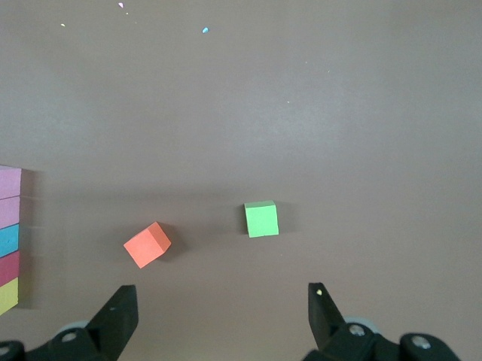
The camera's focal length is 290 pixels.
To hide the orange block near 147,244, which half of the photo should you cover, the left or right?
left

If a person has spotted the green cube near 261,219, is looking leftward in the picture the right advice for finding the orange block near 147,244?
yes

